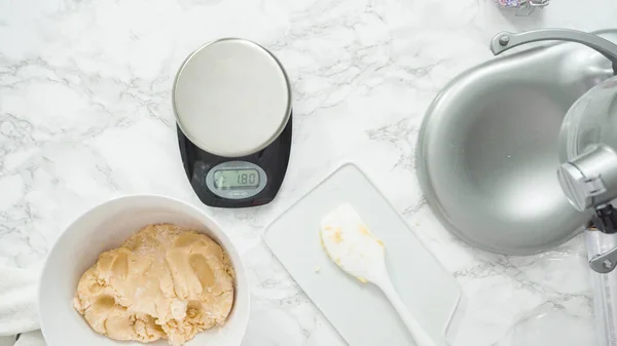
Question: Let's figure out how wide the digital kitchen scale at (234,122) is. Give it in m. No need to be exact.
Answer: 0.13

Question: Compute the real length of the digital kitchen scale at (234,122). Give it in m. No need to be exact.
Answer: 0.19

Question: What's the distance to the digital kitchen scale at (234,122) from the camera position? Give it in m. No need to be exact.
Answer: 1.02

